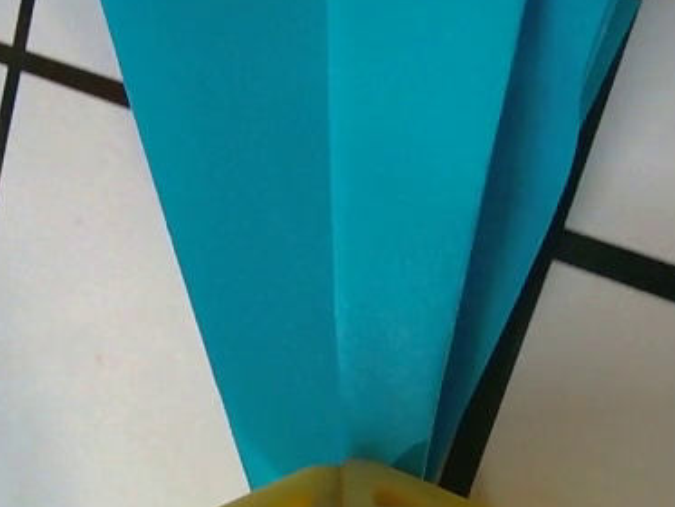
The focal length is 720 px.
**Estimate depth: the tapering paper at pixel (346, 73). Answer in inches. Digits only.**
3.5

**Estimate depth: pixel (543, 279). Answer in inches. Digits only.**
3.3

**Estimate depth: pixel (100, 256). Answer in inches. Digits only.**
4.7

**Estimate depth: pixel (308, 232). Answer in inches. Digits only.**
3.7

